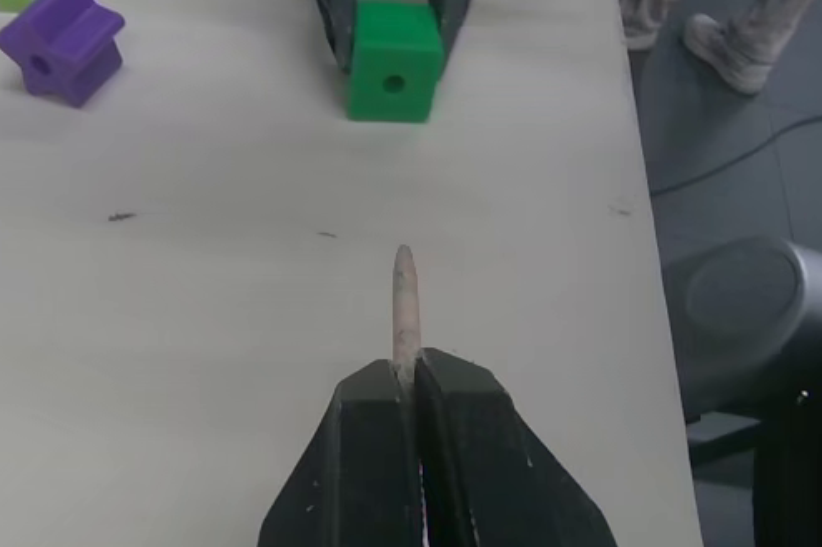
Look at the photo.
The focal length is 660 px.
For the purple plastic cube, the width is 37 millimetres.
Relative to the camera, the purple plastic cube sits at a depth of 209 millimetres.
